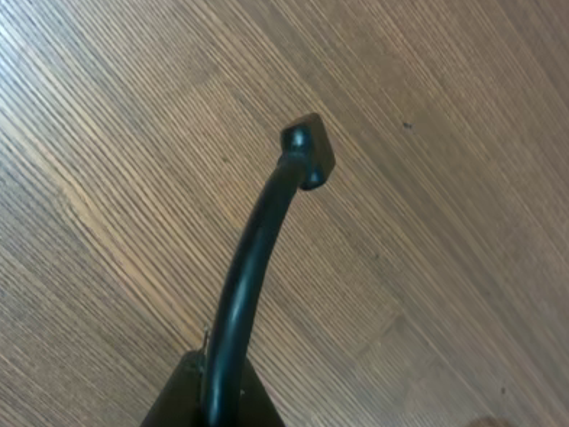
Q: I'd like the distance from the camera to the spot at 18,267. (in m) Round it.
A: I'd say 0.18 meters.
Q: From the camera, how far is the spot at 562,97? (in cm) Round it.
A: 33 centimeters.
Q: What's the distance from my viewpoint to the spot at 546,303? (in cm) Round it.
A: Its depth is about 32 centimeters.
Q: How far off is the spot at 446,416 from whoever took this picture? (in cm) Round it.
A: Around 28 centimeters.
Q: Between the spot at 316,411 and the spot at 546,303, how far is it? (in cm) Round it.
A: I'd say 17 centimeters.
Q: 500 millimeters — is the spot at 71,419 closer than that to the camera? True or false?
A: true
